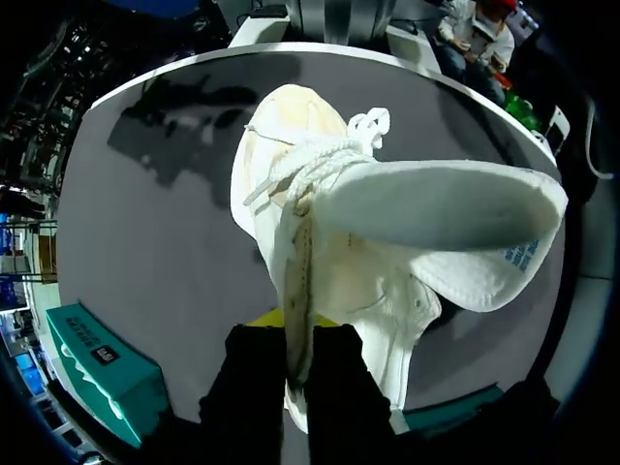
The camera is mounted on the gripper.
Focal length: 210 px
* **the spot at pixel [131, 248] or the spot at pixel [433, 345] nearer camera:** The spot at pixel [433, 345]
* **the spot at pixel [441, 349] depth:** 229 mm
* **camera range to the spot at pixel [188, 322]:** 256 mm
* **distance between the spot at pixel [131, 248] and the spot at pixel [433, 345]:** 525 mm
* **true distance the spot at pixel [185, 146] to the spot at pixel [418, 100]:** 385 mm
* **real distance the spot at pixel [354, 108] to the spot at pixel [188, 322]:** 402 mm
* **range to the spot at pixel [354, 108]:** 251 mm
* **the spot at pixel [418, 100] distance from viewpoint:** 245 mm
